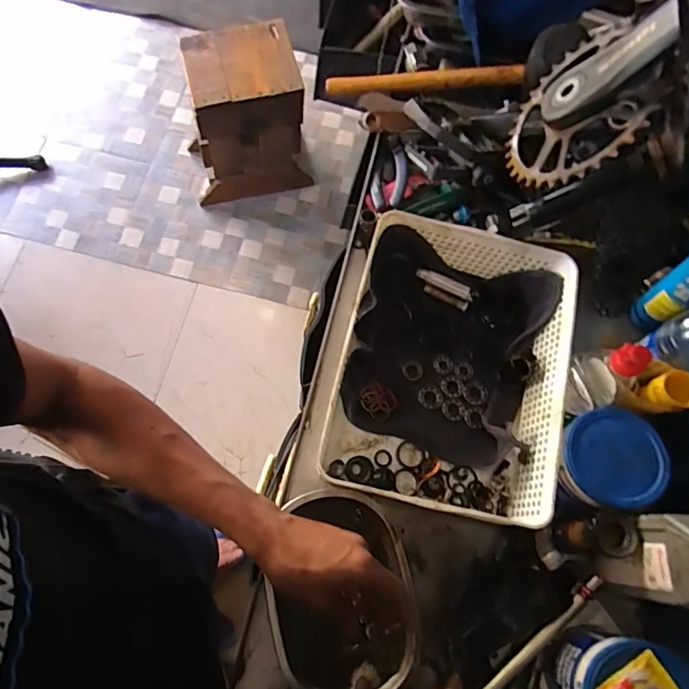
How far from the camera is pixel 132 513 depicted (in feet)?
1.672

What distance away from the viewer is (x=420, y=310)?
2.168ft

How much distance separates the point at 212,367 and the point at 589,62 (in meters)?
1.263

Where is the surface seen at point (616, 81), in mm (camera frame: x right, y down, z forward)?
(201, -195, 419)

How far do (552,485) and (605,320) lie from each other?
11.23 inches

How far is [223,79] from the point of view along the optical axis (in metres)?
1.349

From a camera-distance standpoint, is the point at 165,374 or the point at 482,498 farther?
the point at 165,374

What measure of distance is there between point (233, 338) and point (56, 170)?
0.885 metres

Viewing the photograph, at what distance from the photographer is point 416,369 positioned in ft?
2.059

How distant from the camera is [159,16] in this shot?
1.990 metres

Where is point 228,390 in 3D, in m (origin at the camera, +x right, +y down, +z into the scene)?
(-0.378, 0.150, 1.522)

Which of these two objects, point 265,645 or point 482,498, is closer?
point 265,645

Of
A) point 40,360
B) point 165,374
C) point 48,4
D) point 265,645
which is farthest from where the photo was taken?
point 48,4

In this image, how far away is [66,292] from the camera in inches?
59.99

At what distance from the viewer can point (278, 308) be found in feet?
5.145

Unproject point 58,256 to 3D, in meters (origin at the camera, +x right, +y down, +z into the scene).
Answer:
(-0.949, -0.290, 1.555)

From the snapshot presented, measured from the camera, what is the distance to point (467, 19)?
2.399 feet

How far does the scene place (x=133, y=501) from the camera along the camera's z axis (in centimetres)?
53.9

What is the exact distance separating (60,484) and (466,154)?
582 millimetres

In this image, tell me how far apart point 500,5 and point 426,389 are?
19.82 inches

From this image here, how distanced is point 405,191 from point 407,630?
55.1 centimetres

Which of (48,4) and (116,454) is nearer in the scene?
(116,454)

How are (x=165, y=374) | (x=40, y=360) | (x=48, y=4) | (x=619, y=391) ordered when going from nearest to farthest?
(x=40, y=360)
(x=619, y=391)
(x=165, y=374)
(x=48, y=4)
